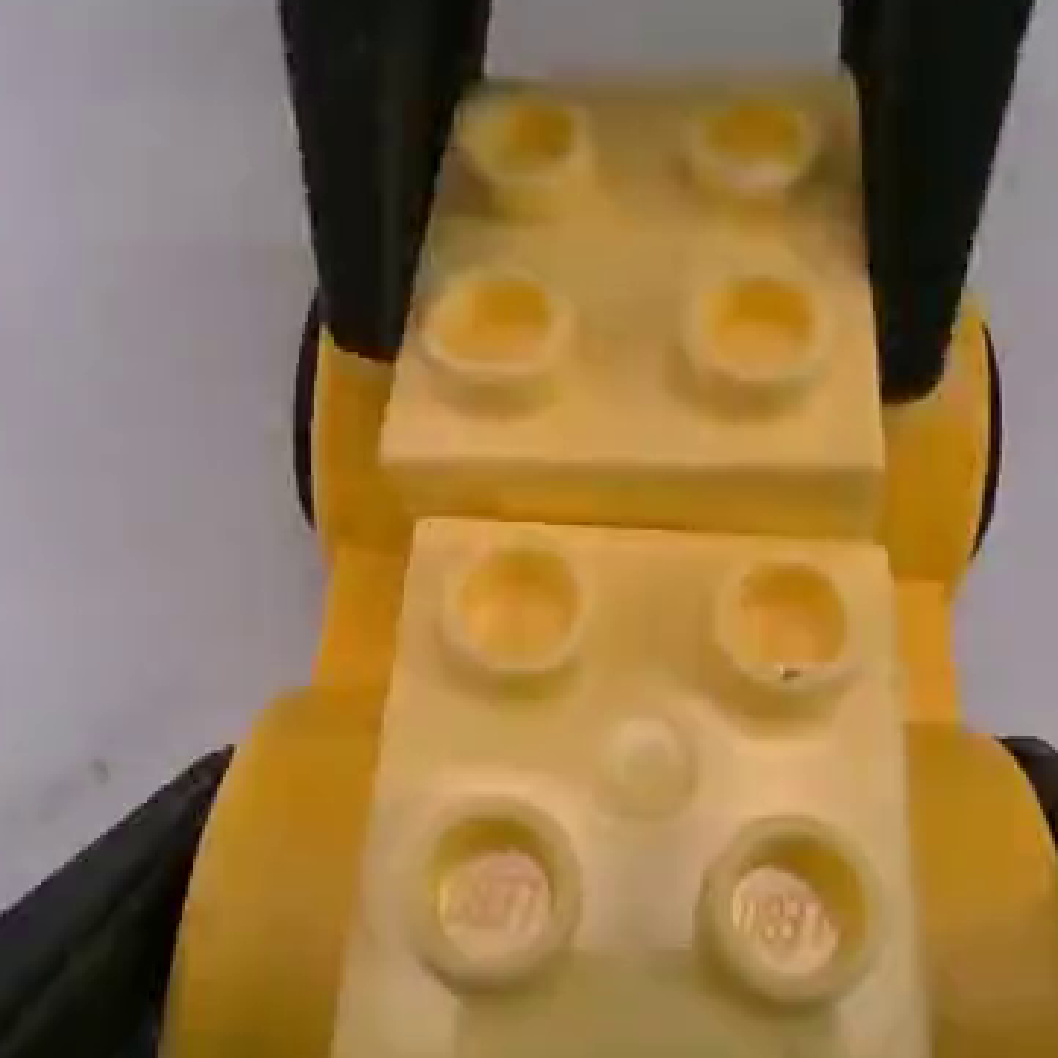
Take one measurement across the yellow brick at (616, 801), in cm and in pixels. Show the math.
Real span ≈ 3.1 cm
Edges: (373, 801), (904, 801)
Span in the image = 904 - 373 = 531 px
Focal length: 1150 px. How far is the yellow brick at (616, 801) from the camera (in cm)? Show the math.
Depth = focal length × real span / span in the image = 1150 × 3.1 / 531 = 6.7 cm
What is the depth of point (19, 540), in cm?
11.5
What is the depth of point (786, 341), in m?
0.075
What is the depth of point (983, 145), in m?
0.072
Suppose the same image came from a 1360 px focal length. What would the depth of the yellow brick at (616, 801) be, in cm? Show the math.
Depth = focal length × real span / span in the image = 1360 × 3.1 / 531 = 7.9 cm
